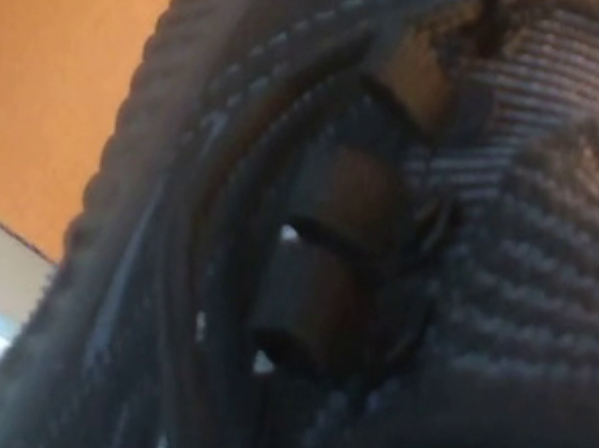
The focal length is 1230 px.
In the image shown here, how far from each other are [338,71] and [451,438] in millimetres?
44

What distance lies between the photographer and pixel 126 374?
109mm

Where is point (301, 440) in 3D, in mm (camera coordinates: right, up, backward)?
(0, -19, -108)

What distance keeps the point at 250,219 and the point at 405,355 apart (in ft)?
0.071

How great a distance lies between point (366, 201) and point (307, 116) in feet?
0.045

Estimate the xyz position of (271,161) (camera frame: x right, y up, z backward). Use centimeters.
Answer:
(-0.3, 0.6, -12.1)

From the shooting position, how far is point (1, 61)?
37.4cm

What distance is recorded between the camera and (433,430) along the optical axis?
0.329 ft

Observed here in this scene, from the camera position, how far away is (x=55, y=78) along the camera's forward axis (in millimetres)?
377

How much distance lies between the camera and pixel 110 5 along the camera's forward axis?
1.269 ft

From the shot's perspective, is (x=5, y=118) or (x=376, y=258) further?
(x=5, y=118)

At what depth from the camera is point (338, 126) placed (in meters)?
0.123

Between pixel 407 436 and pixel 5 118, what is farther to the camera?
pixel 5 118

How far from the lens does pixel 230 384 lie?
0.361ft

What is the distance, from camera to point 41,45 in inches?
14.89

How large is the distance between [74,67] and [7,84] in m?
0.021

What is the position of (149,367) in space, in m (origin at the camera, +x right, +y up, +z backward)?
(-0.013, -0.013, -0.109)

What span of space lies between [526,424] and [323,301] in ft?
0.075

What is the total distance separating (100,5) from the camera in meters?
0.386
